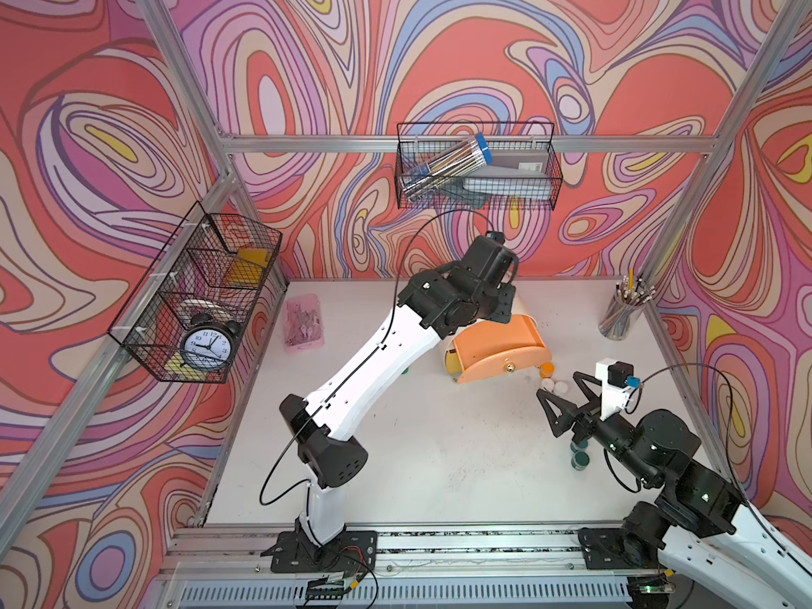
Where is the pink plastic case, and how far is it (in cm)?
(302, 325), 109.1 cm
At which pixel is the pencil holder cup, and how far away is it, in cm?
(631, 294), 96.8 cm
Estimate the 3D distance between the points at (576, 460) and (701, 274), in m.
0.60
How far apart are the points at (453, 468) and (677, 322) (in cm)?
77.6
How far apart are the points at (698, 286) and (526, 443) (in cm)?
61.9
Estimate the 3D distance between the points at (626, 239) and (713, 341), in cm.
38.2
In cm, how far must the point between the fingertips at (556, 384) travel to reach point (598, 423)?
10.6
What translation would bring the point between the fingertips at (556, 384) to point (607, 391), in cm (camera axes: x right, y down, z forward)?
4.7, -0.9, -10.5
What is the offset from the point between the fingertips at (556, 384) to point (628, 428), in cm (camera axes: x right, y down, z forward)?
8.3, 5.1, -10.1
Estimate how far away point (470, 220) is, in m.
1.11
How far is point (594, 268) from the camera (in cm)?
124.9
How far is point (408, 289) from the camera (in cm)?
49.5
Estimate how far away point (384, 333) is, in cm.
48.0
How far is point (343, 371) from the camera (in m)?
0.47
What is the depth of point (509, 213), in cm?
109.4
